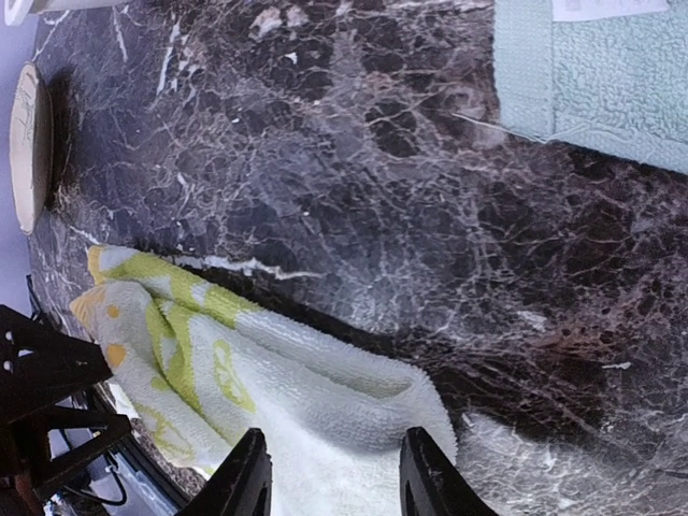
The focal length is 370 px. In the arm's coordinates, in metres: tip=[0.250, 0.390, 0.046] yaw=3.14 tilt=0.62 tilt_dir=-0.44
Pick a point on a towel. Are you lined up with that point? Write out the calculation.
Towel: pixel (209, 366)
Going straight down, the gripper lands at: (353, 427)
Error right in the image ≈ -0.069 m
Error up in the image ≈ 0.000 m
Image right, in the arm's axes = (cos(yaw), sin(yaw)) = (cos(3.14), sin(3.14)) = (-1.000, 0.002)
Image up, in the arm's axes = (-sin(yaw), cos(yaw)) = (-0.002, -1.000)
Move = error right × image right + error up × image up = -0.069 × (-1.000, 0.002) + 0.000 × (-0.002, -1.000) = (0.069, 0.000) m
Goal = tip + move = (0.250, 0.390) + (0.069, 0.000) = (0.319, 0.390) m
Distance to move = √(0.069² + 0.000²) = 0.069 m
Lined up (within 0.02 m)? 0.069 ≥ 0.02, so no
